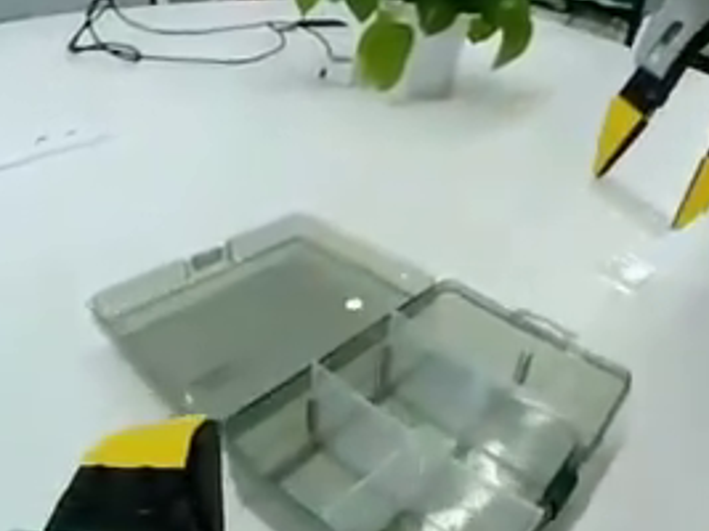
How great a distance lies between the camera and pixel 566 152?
0.64m

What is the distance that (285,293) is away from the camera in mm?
323

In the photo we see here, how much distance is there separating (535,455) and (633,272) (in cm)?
22.9

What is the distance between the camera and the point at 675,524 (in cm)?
22.4

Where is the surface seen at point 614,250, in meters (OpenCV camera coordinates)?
(0.223, -0.009, 0.447)

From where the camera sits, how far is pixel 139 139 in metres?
0.52

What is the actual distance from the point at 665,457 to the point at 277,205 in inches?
13.14

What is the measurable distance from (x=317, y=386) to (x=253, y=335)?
2.27 inches

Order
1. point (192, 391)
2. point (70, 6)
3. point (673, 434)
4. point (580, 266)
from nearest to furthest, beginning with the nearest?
point (192, 391), point (673, 434), point (580, 266), point (70, 6)

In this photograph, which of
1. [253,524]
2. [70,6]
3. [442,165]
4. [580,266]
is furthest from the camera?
[70,6]

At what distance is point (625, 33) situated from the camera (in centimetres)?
189.2

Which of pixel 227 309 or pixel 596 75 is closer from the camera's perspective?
pixel 227 309

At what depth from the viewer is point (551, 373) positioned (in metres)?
0.28

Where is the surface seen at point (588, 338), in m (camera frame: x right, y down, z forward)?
(0.152, 0.052, 0.349)

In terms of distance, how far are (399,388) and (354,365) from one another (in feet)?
0.14

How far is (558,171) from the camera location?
583 millimetres

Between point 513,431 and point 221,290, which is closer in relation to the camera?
point 513,431

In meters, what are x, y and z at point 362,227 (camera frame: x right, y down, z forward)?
(0.006, -0.030, 0.439)

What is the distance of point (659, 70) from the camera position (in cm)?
25.5

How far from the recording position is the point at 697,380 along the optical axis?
314 millimetres

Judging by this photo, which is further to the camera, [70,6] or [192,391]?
[70,6]

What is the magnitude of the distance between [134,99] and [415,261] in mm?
405

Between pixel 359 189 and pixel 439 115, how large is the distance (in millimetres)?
257
